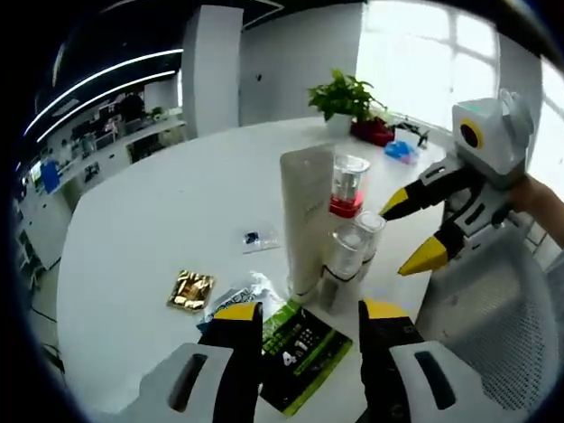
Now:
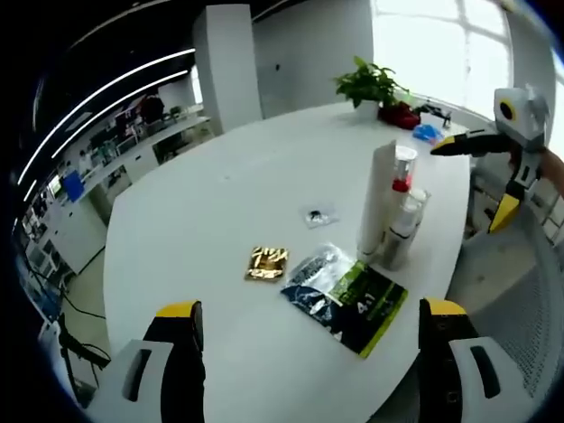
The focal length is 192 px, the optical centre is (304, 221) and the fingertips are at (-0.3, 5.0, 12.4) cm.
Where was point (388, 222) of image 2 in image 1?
[324, 258]
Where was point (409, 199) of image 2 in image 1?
[352, 229]
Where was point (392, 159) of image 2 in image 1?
[329, 171]
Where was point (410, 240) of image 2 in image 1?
[356, 281]
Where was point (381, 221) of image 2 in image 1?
[315, 254]
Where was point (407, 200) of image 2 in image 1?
[349, 231]
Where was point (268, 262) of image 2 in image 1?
[192, 289]
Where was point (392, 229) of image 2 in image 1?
[328, 268]
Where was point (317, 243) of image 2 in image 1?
[247, 272]
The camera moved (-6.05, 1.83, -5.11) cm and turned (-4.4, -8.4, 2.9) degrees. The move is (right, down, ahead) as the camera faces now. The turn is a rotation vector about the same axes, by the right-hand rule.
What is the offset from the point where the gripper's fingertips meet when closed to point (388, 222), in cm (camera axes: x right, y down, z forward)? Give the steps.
Match in image 1: (324, 258)
Lens distortion: too large to triangulate
Depth ~ 22.4 cm
Right of the camera ~ 10.6 cm
Down from the camera ~ 0.2 cm
Offset = (right, down, depth) - fingertips = (10.6, 0.2, 22.4) - (-0.3, 5.0, 12.4) = (10.9, -4.8, 10.0) cm
Would closing now pinch that exact spot? no
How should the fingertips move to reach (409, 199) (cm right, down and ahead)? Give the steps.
Match in image 1: (352, 229)
Lens distortion: too large to triangulate
Depth ~ 20.8 cm
Right of the camera ~ 12.8 cm
Down from the camera ~ -2.6 cm
Offset = (right, down, depth) - fingertips = (12.8, -2.6, 20.8) - (-0.3, 5.0, 12.4) = (13.1, -7.6, 8.4) cm
Would closing now pinch that exact spot? no
